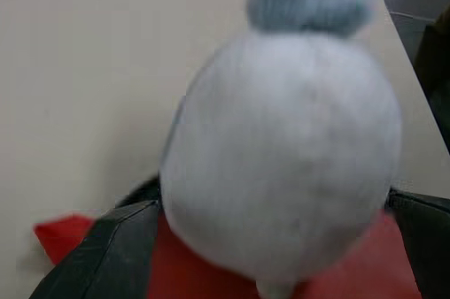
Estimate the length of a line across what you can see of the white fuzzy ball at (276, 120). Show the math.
True span ≈ 6.2 cm
Opposite edges: (198, 73), (388, 189)
Apparent span = √((388 − 198)² + (189 − 73)²) = 223 px
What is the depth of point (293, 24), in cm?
8.0
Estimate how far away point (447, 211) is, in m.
0.08
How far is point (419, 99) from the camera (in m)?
0.22
